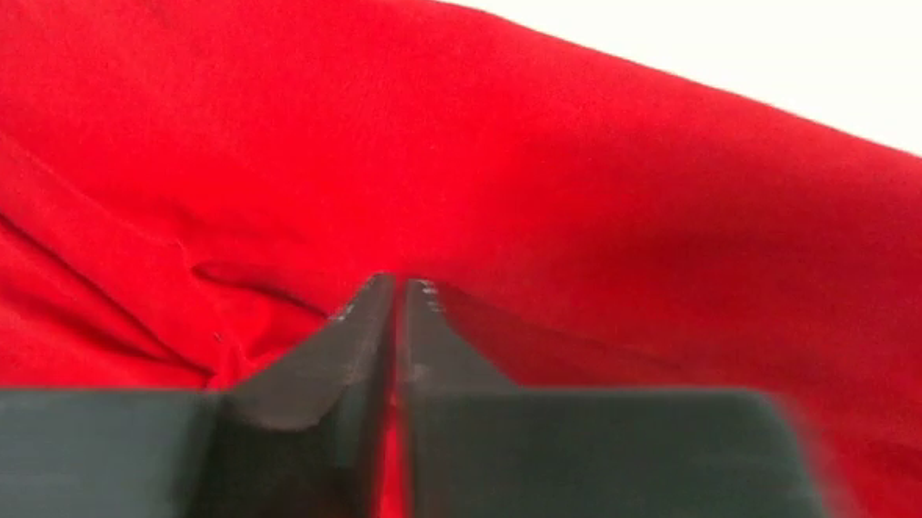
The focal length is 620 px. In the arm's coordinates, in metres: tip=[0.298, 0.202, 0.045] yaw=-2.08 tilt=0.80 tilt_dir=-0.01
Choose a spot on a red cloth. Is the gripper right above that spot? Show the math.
Red cloth: at (468, 125)
Spot straight below the gripper: (430, 276)
Gap right in the image: about 0.009 m
Gap up in the image: about 0.041 m
Image right, in the arm's axes = (cos(yaw), sin(yaw)) = (cos(-2.08), sin(-2.08)) = (-0.487, -0.873)
Image up, in the arm's axes = (-sin(yaw), cos(yaw)) = (0.873, -0.487)
Move = gap right * image right + gap up * image up = 0.009 * (-0.487, -0.873) + 0.041 * (0.873, -0.487) = (0.031, -0.028) m
Target = tip + move = (0.298, 0.202) + (0.031, -0.028) = (0.329, 0.174) m
Distance to move = sqrt(0.031^2 + (-0.028)^2) = 0.042 m
Lined up (within 0.02 m)? 0.042 >= 0.02, so no
